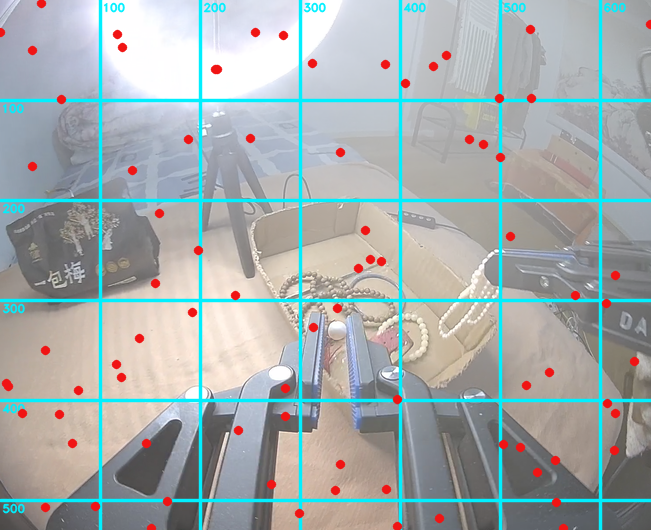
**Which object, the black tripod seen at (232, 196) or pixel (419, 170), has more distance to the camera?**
Pixel (419, 170).

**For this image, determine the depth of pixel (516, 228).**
~112.9 cm.

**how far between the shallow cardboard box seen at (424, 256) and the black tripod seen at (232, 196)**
~24.1 cm.

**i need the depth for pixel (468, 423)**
~5.6 cm.

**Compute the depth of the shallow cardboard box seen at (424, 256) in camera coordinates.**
~30.7 cm.

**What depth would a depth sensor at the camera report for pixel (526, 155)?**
~120.4 cm.

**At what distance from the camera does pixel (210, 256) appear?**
~35.6 cm.

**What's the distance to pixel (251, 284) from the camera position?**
~32.8 cm.

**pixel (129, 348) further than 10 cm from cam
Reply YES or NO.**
YES.

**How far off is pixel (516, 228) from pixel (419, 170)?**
~68.1 cm.

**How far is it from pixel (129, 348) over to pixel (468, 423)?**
~32.3 cm.

